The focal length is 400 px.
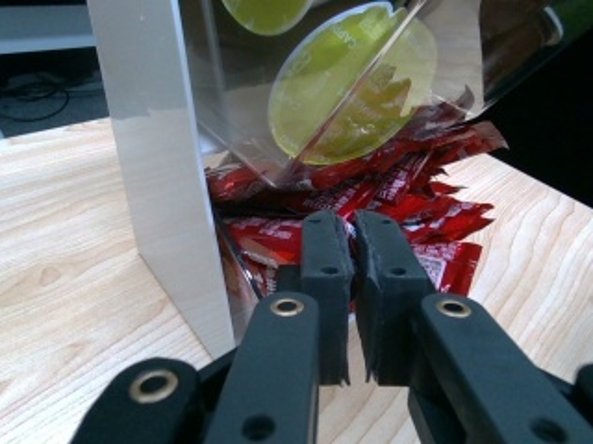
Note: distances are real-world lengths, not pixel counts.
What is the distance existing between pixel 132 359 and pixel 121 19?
0.164 meters

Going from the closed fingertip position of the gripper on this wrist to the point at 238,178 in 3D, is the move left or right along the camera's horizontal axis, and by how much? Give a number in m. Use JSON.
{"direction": "left", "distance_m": 0.033}

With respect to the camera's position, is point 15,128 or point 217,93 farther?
point 15,128

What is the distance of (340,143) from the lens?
0.128m

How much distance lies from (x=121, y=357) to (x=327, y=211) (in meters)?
0.160

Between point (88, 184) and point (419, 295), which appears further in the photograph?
point (88, 184)

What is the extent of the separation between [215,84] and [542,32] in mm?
107

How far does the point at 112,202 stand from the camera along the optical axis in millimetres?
309

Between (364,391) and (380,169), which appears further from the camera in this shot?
(364,391)

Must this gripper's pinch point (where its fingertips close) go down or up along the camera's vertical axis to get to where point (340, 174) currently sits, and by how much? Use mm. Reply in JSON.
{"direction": "up", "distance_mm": 24}

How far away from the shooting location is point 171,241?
201 millimetres

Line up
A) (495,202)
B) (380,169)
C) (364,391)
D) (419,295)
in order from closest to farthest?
(419,295)
(380,169)
(364,391)
(495,202)

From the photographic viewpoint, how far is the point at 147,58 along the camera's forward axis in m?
0.146

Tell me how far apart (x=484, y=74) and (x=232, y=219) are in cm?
10.8

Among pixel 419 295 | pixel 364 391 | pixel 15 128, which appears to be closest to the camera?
pixel 419 295

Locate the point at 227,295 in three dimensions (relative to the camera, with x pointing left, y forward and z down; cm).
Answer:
(2.9, 17.1, 3.1)

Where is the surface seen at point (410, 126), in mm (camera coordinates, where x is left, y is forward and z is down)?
(-41, 142, -34)

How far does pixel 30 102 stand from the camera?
1628 mm

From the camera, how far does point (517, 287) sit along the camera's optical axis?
29.1 centimetres

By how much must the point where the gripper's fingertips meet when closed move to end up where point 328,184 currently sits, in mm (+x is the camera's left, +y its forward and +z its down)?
(1, 26, -21)

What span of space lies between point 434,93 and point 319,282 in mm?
84

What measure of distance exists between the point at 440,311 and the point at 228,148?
0.093 meters

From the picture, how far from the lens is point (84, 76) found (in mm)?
1864

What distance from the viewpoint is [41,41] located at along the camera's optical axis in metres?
1.395

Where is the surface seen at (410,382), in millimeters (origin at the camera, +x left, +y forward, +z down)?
(-23, 80, 32)

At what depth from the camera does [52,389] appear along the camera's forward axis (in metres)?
0.199

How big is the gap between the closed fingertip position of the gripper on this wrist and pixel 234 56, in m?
0.063
